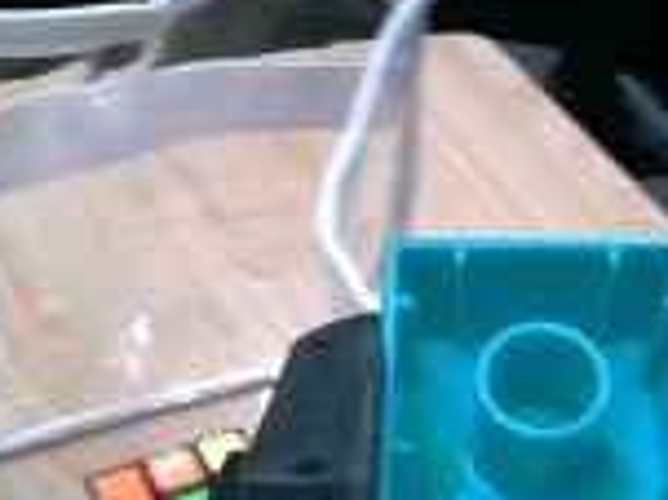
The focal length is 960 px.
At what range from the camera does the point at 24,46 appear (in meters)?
0.241

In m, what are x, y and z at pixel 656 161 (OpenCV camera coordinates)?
(0.610, -0.167, 1.769)

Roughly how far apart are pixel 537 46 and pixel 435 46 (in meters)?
1.158

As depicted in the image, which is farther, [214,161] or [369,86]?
[214,161]

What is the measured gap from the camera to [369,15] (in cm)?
31.0

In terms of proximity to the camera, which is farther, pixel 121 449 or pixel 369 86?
pixel 121 449

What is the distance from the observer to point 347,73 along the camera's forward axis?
1.065 ft

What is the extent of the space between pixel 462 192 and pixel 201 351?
19.0 centimetres

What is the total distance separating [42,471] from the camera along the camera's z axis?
0.387m

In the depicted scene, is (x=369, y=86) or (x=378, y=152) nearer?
(x=369, y=86)

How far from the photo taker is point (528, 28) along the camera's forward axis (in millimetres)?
1739

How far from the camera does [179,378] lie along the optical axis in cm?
43.1

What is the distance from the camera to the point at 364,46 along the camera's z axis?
12.65 inches

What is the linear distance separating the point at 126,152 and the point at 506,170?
31.5cm

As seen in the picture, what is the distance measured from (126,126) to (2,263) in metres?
0.202

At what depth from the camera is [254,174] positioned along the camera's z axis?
0.551 metres

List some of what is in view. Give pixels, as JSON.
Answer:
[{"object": "teal brick", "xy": [546, 409]}]

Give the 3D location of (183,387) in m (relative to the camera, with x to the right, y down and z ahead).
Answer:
(-0.064, 0.060, 0.425)
